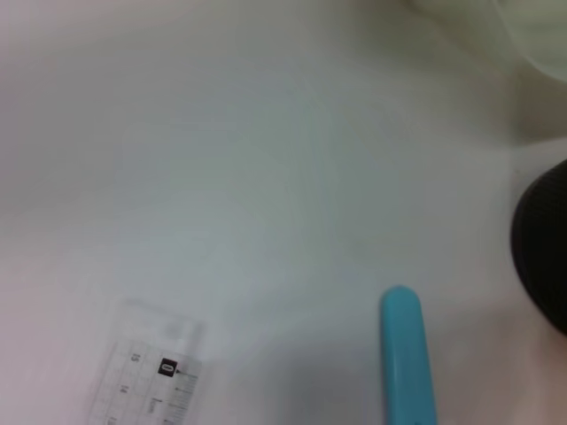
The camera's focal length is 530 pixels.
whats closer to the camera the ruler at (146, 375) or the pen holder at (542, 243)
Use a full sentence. Depth-wise, of the ruler at (146, 375) and the pen holder at (542, 243), the nearer is the ruler.
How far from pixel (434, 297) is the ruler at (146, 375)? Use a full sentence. The straight-line distance between the ruler at (146, 375) and pixel (434, 297) is 108 millimeters.
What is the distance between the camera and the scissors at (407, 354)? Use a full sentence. As far as I can tell, the scissors at (407, 354) are 192 millimeters from the camera.
